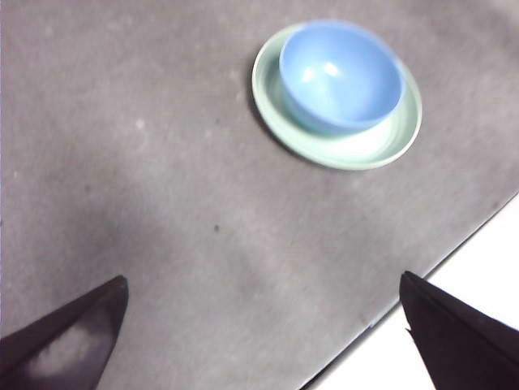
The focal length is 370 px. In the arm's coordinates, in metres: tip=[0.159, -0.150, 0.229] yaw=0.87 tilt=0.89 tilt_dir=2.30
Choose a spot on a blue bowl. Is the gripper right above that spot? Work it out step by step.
Blue bowl: at (340, 75)
Going straight down, the gripper lands at: (224, 357)
Offset right in the image ~ 0.124 m
Offset up in the image ~ 0.311 m
Image right, in the arm's axes = (cos(yaw), sin(yaw)) = (cos(0.87), sin(0.87)) = (0.645, 0.764)
Image up, in the arm's axes = (-sin(yaw), cos(yaw)) = (-0.764, 0.645)
Move = offset right * image right + offset up * image up = 0.124 * (0.645, 0.764) + 0.311 * (-0.764, 0.645) = (-0.158, 0.295) m
Goal = tip + move = (0.159, -0.150) + (-0.158, 0.295) = (0.001, 0.145) m
Length of the move = sqrt((-0.158)**2 + 0.295**2) = 0.335 m
Lined up (within 0.02 m)? 0.335 >= 0.02, so no
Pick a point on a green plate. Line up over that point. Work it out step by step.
Green plate: at (357, 149)
Going straight down, the gripper lands at: (224, 357)
Offset right in the image ~ 0.140 m
Offset up in the image ~ 0.216 m
Image right, in the arm's axes = (cos(yaw), sin(yaw)) = (cos(0.87), sin(0.87)) = (0.645, 0.764)
Image up, in the arm's axes = (-sin(yaw), cos(yaw)) = (-0.764, 0.645)
Move = offset right * image right + offset up * image up = 0.140 * (0.645, 0.764) + 0.216 * (-0.764, 0.645) = (-0.075, 0.246) m
Goal = tip + move = (0.159, -0.150) + (-0.075, 0.246) = (0.084, 0.096) m
Length of the move = sqrt((-0.075)**2 + 0.246**2) = 0.257 m
Lined up before moving (within 0.02 m)? 0.257 >= 0.02, so no
